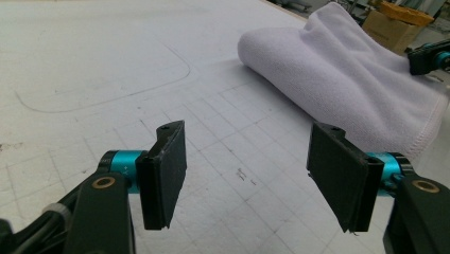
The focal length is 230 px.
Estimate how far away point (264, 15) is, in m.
0.447
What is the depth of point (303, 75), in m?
0.211
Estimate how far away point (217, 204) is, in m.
0.137
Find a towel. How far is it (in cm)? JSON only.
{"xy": [345, 79], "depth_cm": 20.5}
